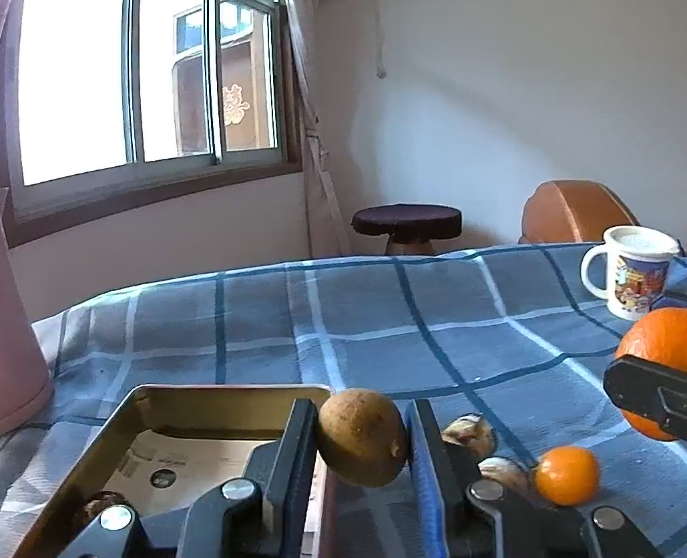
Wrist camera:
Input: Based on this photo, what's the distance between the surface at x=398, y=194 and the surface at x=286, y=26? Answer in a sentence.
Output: The straight-line distance between the surface at x=398, y=194 and the surface at x=286, y=26 is 131.1 centimeters.
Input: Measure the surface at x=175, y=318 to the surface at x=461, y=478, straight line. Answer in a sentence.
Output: The surface at x=175, y=318 and the surface at x=461, y=478 sit about 39.0 centimeters from each other.
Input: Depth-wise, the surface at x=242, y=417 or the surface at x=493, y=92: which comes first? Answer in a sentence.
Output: When the surface at x=242, y=417 and the surface at x=493, y=92 are compared by distance to the camera, the closer is the surface at x=242, y=417.
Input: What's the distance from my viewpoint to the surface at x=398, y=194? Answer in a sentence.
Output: In camera coordinates, the surface at x=398, y=194 has a depth of 263.4 centimeters.
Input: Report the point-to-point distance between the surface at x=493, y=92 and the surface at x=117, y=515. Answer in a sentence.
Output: The surface at x=493, y=92 and the surface at x=117, y=515 sit about 262.9 centimeters from each other.
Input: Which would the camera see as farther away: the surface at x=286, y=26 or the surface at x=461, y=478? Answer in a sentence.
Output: Depth comparison of the surface at x=286, y=26 and the surface at x=461, y=478: the farther is the surface at x=286, y=26.
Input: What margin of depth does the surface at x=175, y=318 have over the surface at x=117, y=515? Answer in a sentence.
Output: Depth-wise, the surface at x=175, y=318 exceeds the surface at x=117, y=515 by 35.0 centimeters.
